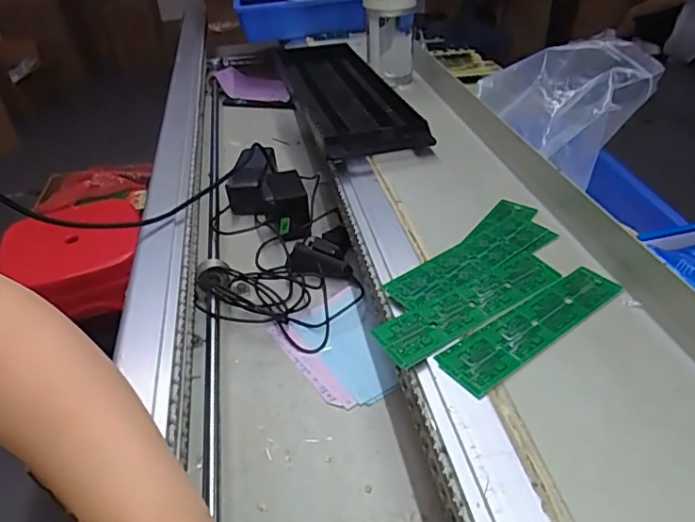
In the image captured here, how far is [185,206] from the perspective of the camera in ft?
1.979

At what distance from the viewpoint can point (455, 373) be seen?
1.300 ft

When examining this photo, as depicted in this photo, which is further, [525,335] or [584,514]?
[525,335]

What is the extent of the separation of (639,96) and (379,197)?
0.370 m

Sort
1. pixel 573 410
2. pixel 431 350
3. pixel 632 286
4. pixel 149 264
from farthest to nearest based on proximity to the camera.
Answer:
pixel 149 264
pixel 632 286
pixel 431 350
pixel 573 410

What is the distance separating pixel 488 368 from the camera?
0.396 meters

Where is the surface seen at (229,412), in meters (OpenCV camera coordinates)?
(-0.113, 0.145, 0.513)

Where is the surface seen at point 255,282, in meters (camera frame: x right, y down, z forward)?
(-0.108, 0.025, 0.634)

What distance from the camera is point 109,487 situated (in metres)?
0.288

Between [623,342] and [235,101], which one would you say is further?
[235,101]

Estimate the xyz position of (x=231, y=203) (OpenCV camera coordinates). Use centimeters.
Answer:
(-17.1, -8.4, 78.7)

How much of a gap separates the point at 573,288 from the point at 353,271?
10.81 inches

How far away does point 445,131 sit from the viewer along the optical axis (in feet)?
2.490

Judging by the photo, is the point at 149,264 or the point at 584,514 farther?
the point at 149,264

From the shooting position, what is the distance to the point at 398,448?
1.583 ft

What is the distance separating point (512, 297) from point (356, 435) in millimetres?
189

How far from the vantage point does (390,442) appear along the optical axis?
488 millimetres

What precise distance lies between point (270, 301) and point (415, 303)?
0.234 m

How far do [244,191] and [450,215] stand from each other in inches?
12.32

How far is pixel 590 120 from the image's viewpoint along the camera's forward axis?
66.4 centimetres

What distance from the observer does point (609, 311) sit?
44.4 cm

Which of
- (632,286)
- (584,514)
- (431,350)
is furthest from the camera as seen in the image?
(632,286)

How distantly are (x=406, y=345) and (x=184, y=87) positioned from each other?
76.5 centimetres
